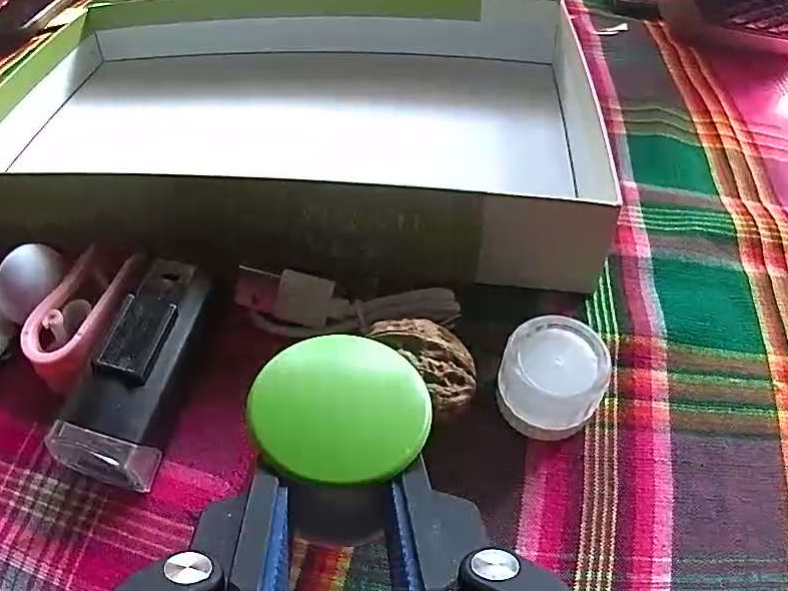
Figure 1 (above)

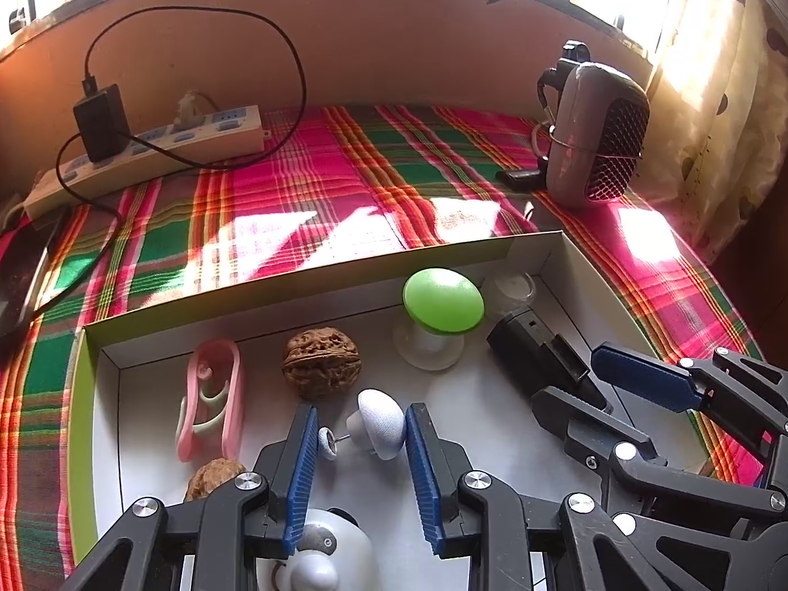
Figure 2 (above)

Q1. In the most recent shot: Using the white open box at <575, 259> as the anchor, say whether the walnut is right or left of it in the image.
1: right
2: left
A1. 2

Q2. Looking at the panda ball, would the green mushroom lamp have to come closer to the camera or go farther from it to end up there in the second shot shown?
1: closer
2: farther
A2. 1

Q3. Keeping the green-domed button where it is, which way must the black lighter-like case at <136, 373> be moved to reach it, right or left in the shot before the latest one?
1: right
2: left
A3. 1

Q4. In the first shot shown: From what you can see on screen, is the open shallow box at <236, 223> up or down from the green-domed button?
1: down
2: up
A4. 2

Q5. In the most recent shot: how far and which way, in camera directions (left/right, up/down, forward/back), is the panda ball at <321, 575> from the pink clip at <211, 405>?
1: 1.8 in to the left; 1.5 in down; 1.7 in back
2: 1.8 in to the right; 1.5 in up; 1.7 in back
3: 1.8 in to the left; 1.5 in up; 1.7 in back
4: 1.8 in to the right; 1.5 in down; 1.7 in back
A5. 4

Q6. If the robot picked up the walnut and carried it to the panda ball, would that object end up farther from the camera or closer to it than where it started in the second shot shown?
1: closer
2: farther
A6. 1

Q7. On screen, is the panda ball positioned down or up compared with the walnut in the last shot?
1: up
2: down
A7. 2

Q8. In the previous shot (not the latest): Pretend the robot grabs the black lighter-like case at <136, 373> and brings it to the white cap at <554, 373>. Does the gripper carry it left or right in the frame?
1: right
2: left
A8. 1

